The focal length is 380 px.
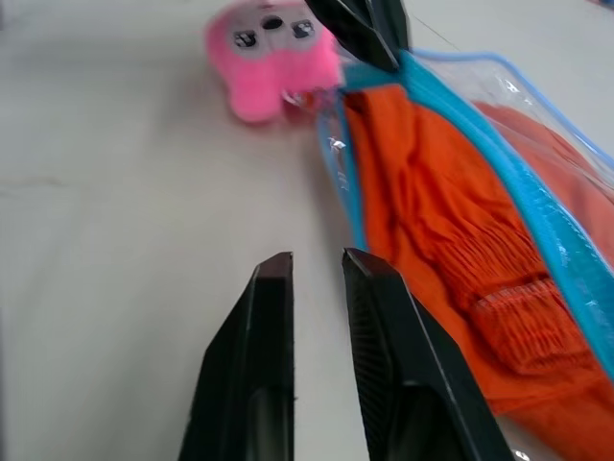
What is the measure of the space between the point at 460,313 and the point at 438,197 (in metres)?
0.061

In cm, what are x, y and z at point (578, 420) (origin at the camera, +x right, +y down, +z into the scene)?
(11.3, 7.7, 15.2)

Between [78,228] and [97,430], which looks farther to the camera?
[78,228]

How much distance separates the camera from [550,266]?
4.63 inches

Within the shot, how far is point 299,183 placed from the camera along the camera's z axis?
0.220 meters

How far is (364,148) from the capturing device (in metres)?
0.209

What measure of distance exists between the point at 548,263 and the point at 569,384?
76 mm

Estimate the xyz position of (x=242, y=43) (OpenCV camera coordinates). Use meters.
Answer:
(-0.036, -0.114, 0.229)

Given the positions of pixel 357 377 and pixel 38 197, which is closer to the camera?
pixel 357 377

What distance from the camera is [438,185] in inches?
7.92

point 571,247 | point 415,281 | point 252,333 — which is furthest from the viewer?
point 415,281

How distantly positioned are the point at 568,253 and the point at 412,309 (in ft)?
0.246

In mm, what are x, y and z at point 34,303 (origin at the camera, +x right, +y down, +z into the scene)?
(-114, 31, 160)

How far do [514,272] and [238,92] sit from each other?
0.183 m

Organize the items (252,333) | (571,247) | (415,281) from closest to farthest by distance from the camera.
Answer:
(252,333)
(571,247)
(415,281)

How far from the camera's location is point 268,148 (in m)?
0.236

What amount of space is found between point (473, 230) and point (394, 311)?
5.50 inches

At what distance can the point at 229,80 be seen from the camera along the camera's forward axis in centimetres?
23.4

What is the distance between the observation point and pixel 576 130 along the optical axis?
0.274 m

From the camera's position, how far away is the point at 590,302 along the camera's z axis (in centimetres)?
11.0

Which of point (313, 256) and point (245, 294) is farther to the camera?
point (313, 256)

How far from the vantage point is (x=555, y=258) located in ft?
0.376

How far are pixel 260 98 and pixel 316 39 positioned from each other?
0.048 m
